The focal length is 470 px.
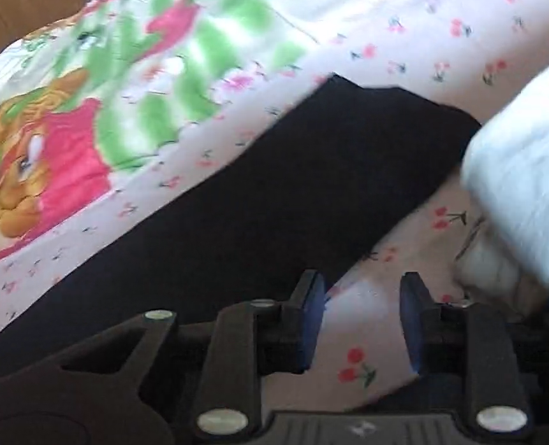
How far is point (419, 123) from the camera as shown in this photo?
23.8 cm

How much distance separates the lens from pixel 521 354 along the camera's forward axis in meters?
0.075

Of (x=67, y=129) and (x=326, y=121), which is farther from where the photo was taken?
(x=67, y=129)

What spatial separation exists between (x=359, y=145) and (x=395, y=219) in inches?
2.29

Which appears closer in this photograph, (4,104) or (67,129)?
(67,129)

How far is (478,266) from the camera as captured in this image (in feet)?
0.458

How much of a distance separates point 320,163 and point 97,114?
0.243m

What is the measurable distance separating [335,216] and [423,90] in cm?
10.4

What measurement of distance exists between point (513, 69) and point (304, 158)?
130 millimetres

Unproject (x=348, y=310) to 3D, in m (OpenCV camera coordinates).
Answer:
(0.028, 0.035, 0.184)

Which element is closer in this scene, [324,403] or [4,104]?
[324,403]

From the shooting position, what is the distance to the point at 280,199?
242mm

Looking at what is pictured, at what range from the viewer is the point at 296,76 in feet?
1.051

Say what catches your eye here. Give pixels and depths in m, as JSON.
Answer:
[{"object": "quilt", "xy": [361, 353], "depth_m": 0.169}]

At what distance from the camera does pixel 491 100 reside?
236 mm

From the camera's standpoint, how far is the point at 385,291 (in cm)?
18.1

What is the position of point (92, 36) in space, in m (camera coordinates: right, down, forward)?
(-0.284, -0.266, 0.641)

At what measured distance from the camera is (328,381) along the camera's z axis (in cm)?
16.8
